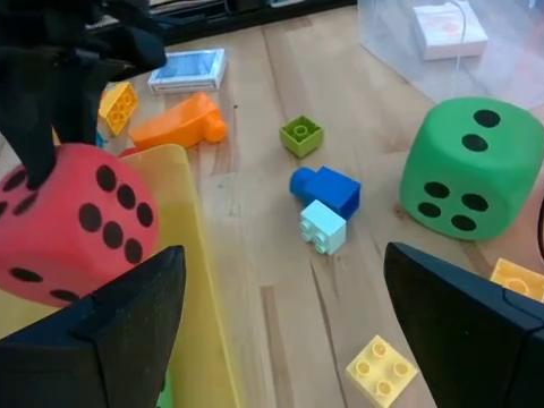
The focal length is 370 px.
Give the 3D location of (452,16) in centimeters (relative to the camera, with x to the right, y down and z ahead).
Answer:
(21.8, -22.7, 44.9)

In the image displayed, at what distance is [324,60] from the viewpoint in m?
0.472

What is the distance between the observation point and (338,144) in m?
0.381

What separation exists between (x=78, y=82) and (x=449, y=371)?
0.249 metres

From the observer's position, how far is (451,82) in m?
0.416

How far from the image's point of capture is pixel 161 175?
33.6 centimetres

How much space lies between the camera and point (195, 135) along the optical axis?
0.396 m

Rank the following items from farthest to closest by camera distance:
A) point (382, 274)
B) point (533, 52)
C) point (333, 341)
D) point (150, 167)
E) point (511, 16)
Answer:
point (511, 16) > point (533, 52) > point (150, 167) > point (382, 274) > point (333, 341)

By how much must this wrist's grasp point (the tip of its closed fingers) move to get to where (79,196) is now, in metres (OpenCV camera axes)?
(-0.112, -0.022, 0.089)

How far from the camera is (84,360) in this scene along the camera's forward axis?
55 millimetres

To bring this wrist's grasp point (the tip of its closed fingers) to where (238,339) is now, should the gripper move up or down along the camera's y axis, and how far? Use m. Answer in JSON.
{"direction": "down", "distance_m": 0.083}

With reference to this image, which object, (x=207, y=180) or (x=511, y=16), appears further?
(x=511, y=16)

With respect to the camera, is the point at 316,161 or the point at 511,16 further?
the point at 511,16

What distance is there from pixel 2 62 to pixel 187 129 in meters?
0.213

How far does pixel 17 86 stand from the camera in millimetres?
193

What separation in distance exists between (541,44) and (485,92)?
11.2 centimetres

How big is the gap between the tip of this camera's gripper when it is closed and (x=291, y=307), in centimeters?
18.6

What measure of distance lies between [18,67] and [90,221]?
0.089 metres

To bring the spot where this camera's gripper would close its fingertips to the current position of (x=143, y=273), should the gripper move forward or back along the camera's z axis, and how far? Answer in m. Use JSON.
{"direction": "back", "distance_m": 0.025}

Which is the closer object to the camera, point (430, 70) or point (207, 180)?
point (207, 180)

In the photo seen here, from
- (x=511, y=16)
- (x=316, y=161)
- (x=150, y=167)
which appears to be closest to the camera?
(x=150, y=167)

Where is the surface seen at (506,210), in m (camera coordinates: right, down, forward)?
(0.158, 0.004, 0.253)

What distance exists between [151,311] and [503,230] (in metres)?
0.272

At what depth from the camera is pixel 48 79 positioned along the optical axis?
0.204m

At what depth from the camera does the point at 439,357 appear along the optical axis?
0.087 metres

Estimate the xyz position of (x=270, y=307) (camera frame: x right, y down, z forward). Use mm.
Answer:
(-2, 80, 287)

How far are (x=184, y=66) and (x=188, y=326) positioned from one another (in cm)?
34.0
